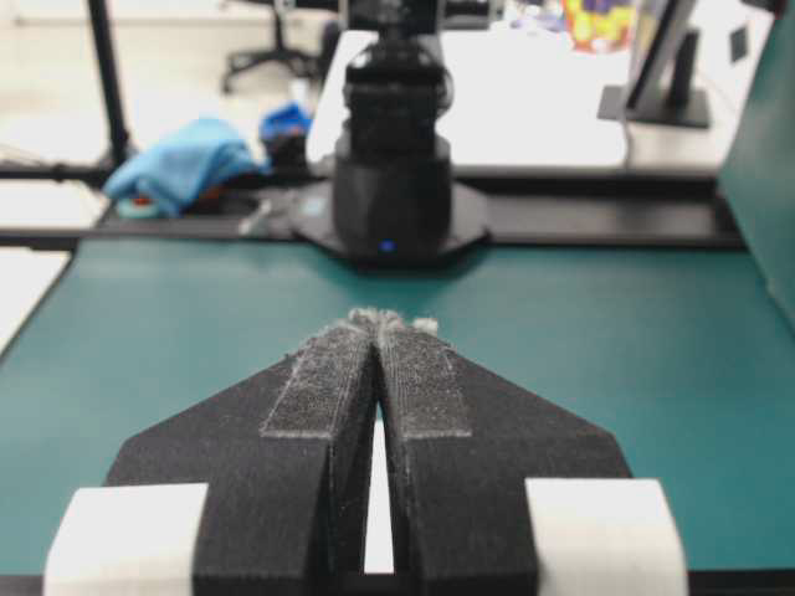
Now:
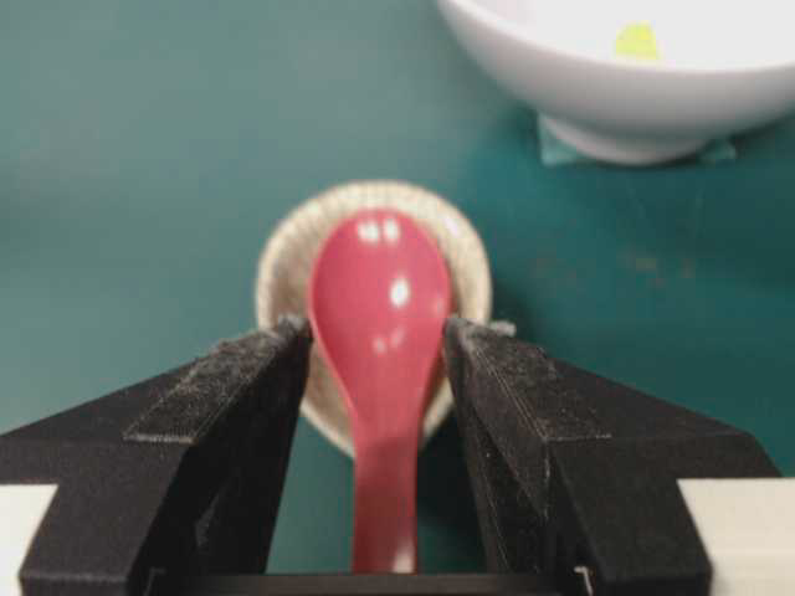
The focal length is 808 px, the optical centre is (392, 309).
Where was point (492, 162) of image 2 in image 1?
out of view
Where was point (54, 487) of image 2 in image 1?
on the gripper
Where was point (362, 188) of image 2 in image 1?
out of view
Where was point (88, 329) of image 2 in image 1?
out of view
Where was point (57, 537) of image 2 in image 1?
on the gripper
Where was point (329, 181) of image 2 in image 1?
out of view
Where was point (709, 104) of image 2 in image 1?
out of view
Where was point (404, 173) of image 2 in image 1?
out of view
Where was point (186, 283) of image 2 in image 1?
out of view
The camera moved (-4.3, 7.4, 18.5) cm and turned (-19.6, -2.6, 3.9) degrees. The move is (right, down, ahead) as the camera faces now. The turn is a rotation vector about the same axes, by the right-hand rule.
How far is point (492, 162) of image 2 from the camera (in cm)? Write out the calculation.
In image 1: out of view, so can't triangulate
Depth ≈ 28.7 cm
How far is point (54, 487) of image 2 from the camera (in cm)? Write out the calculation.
In image 1: it moves with the camera, so can't triangulate
Depth ≈ 8.0 cm
